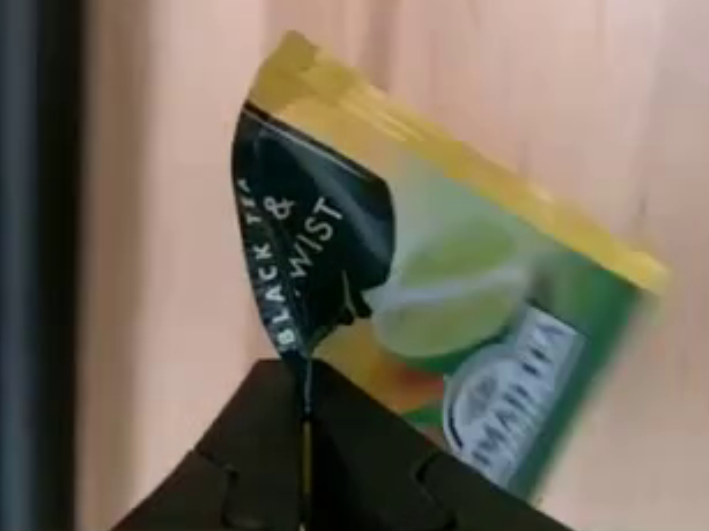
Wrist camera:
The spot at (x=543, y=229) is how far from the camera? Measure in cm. Roughly 11.4 cm.
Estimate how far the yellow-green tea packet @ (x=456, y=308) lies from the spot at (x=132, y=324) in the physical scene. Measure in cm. Straight line: 8.2 cm.
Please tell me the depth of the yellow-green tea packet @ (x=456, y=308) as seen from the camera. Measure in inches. Estimated at 4.4 in.
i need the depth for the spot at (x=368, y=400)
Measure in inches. Estimated at 3.6 in.
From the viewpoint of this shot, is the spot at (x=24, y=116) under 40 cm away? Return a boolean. true
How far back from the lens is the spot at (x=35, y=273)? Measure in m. It's roughly 0.156 m from the lens.
